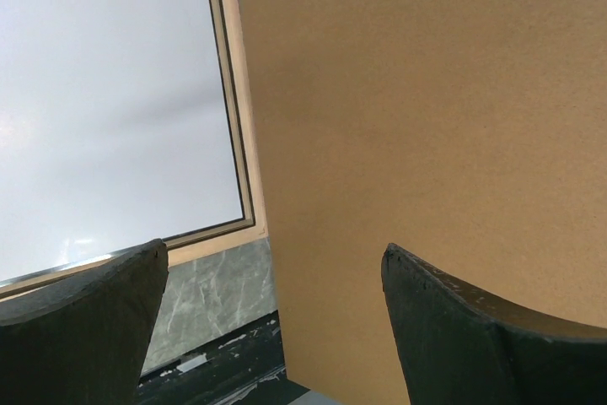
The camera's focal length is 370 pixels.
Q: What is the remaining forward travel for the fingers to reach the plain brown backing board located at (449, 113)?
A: 11.1 centimeters
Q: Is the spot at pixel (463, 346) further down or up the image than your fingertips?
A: down
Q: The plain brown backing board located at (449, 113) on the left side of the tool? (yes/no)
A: no
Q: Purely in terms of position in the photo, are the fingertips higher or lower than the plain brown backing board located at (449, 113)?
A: lower
